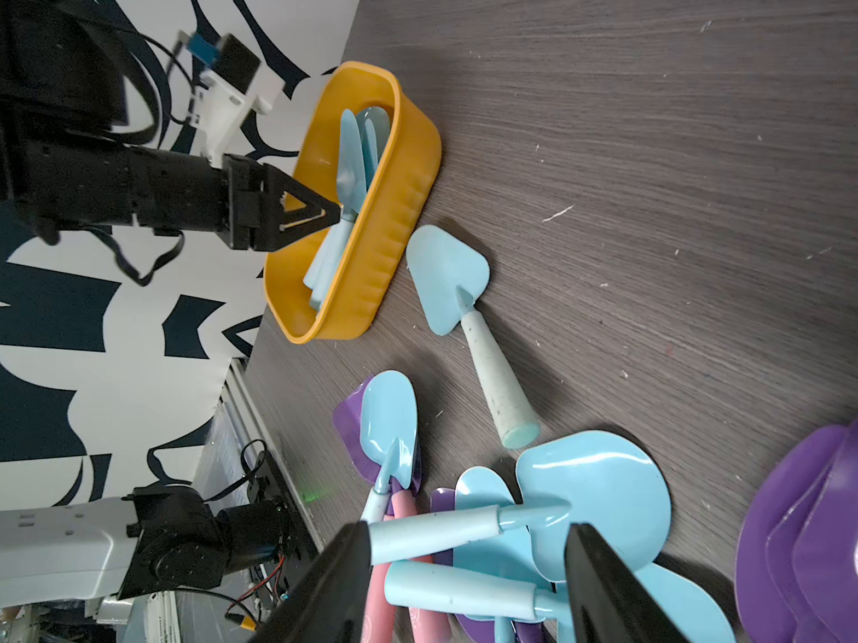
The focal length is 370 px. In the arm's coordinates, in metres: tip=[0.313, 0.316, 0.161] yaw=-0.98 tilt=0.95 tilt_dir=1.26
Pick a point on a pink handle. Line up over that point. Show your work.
Pink handle: pixel (433, 632)
Spot straight below the gripper: (475, 540)
Error right in the picture ≈ -0.136 m
Error up in the picture ≈ -0.101 m
Picture right, in the arm's axes = (cos(yaw), sin(yaw)) = (cos(-0.98), sin(-0.98)) = (0.557, -0.830)
Picture up, in the arm's axes = (-sin(yaw), cos(yaw)) = (0.830, 0.557)
Move = error right × picture right + error up × picture up = -0.136 × (0.557, -0.830) + (-0.101) × (0.830, 0.557) = (-0.160, 0.057) m
Goal = tip + move = (0.313, 0.316) + (-0.160, 0.057) = (0.153, 0.373) m
Distance to move = √((-0.160)² + 0.057²) = 0.170 m
Lined up to begin with (within 0.02 m)? 0.170 ≥ 0.02, so no
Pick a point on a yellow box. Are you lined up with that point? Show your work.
Yellow box: pixel (363, 263)
Spot straight below the gripper: (475, 540)
Error right in the picture ≈ -0.208 m
Error up in the picture ≈ 0.155 m
Picture right, in the arm's axes = (cos(yaw), sin(yaw)) = (cos(-0.98), sin(-0.98)) = (0.557, -0.830)
Picture up, in the arm's axes = (-sin(yaw), cos(yaw)) = (0.830, 0.557)
Move = error right × picture right + error up × picture up = -0.208 × (0.557, -0.830) + 0.155 × (0.830, 0.557) = (0.013, 0.259) m
Goal = tip + move = (0.313, 0.316) + (0.013, 0.259) = (0.326, 0.575) m
Distance to move = √(0.013² + 0.259²) = 0.259 m
Lined up (within 0.02 m)? 0.259 ≥ 0.02, so no
